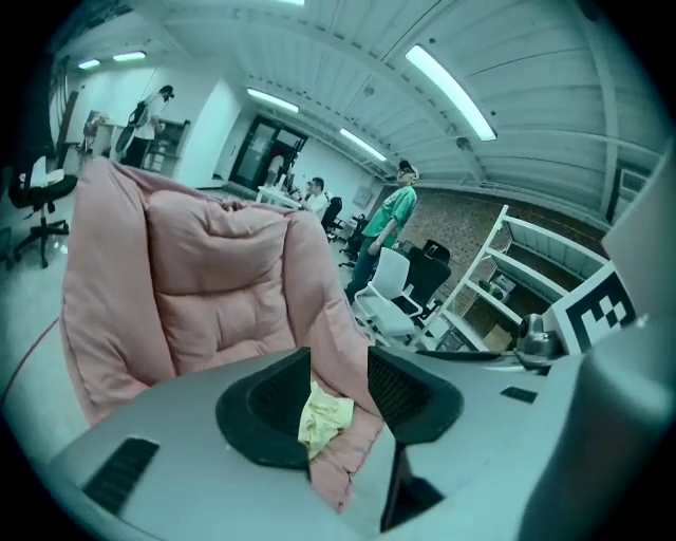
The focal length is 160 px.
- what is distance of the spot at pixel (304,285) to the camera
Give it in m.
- 0.487 meters.
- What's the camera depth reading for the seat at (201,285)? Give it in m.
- 0.271 meters.
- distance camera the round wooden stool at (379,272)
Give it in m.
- I can't see the round wooden stool here.
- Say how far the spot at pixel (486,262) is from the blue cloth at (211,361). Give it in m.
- I'd need a view that shows the blue cloth, and this one doesn't.
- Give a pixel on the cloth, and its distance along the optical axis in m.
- (322,414), 0.308 meters
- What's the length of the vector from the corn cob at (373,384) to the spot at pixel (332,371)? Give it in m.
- I can't spot any corn cob.
